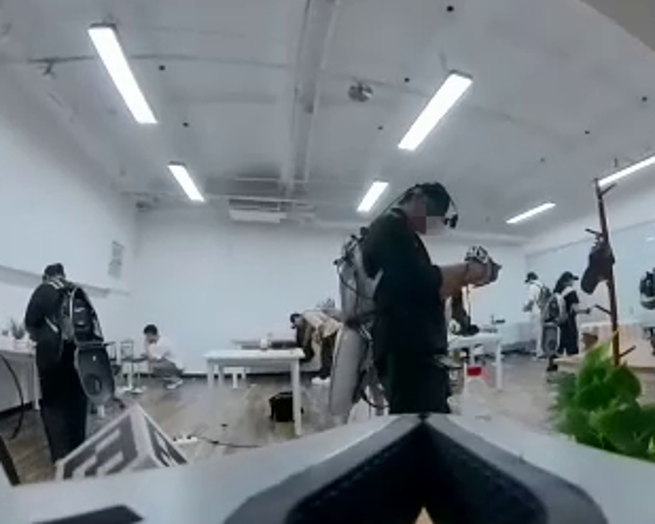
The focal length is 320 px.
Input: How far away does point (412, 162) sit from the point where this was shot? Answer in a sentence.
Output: The z-distance from the camera to point (412, 162) is 5.16 m.
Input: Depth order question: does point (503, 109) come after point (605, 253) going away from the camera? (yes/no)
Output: yes
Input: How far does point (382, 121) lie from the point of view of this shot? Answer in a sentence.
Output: In camera coordinates, point (382, 121) has a depth of 4.10 m.
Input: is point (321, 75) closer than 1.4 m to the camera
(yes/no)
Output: no
